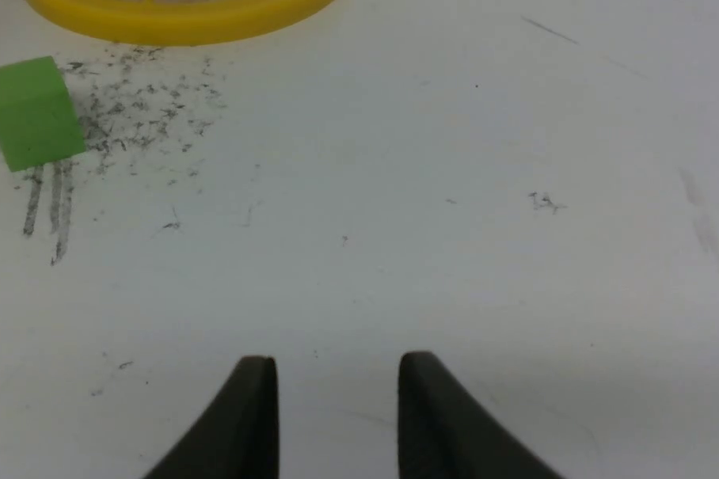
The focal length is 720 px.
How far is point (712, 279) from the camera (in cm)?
27.3
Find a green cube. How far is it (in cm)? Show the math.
Pixel: (26, 96)
Edge pixels: (14, 63), (47, 161)
Apparent span = sqrt((47 - 14)**2 + (161 - 63)**2) = 103 px
Real span ~ 4.6 cm
Depth = focal length * real span / apparent span = 720 * 4.6 / 103 = 32.2 cm
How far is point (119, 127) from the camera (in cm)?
34.8
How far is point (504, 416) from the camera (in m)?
0.233
